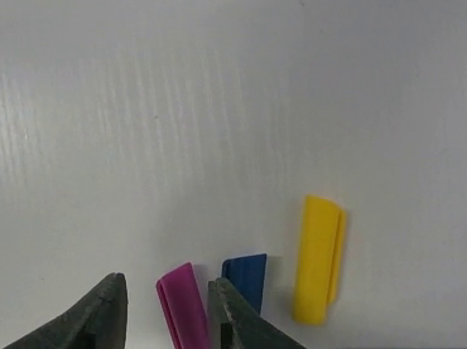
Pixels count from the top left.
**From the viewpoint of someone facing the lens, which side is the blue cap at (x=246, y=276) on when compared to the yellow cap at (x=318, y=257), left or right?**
right

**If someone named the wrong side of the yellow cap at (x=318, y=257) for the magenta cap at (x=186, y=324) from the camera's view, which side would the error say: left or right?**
right

